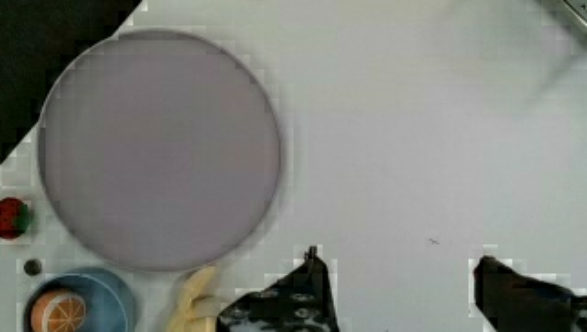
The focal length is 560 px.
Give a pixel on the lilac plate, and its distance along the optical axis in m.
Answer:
[159,150], 0.536 m

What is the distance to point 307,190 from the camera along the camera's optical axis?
1.809 ft

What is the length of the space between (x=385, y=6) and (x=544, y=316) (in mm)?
458

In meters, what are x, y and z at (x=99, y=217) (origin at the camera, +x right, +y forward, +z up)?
(-0.184, 0.533, -0.049)

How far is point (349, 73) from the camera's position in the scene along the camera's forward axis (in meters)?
0.550

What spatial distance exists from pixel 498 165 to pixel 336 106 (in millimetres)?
172

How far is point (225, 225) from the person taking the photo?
0.544 m

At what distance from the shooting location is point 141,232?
0.538 meters

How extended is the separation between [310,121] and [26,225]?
289mm

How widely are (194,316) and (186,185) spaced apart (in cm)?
12.4

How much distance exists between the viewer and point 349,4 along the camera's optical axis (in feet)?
1.792

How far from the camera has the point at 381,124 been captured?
0.556m

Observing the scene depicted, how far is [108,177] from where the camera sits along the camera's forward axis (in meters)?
0.535

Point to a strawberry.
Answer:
[8,217]

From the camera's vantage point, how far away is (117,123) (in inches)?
21.04

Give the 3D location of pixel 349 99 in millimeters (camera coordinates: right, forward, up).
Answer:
(54, 552, 65)
